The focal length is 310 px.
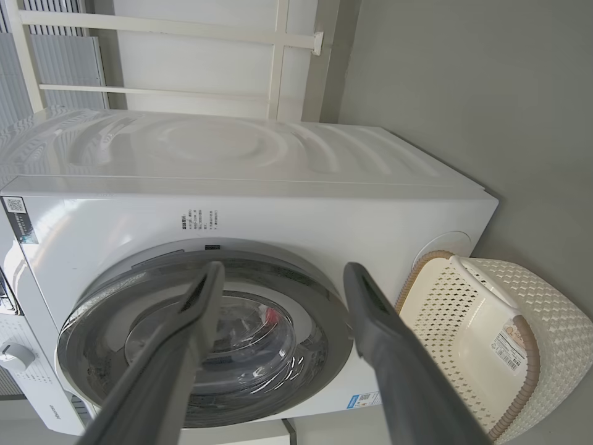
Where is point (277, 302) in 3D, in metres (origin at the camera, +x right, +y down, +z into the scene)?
(-0.029, 0.121, 0.450)

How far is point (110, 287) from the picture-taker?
35.7 cm

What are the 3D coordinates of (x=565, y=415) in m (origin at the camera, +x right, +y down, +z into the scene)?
(0.355, 0.254, 0.402)

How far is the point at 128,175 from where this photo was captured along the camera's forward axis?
0.378 metres

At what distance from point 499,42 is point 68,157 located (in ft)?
2.243

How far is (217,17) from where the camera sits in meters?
0.968

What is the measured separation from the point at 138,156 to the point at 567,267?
1.992ft

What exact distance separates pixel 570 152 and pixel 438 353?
377 mm

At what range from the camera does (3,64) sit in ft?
2.729

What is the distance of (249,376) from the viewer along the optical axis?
59.2cm

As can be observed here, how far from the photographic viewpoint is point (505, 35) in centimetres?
48.1

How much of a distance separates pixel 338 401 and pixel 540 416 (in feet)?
1.441

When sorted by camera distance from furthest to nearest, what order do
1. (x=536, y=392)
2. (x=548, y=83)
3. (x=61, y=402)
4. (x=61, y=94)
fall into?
(x=61, y=94) > (x=61, y=402) > (x=548, y=83) > (x=536, y=392)

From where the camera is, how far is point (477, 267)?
0.397m

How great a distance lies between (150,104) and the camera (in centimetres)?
104.1

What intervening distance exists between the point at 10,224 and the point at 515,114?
2.334ft

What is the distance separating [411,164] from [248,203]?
0.340 meters

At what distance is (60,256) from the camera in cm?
36.3

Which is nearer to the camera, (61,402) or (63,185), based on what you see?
(63,185)

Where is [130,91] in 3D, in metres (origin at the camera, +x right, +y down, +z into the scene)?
(-0.571, -0.452, 0.988)

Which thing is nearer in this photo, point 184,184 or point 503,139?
point 184,184

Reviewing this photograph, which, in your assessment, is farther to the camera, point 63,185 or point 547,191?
point 547,191

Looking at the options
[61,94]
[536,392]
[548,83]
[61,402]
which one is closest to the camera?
[536,392]
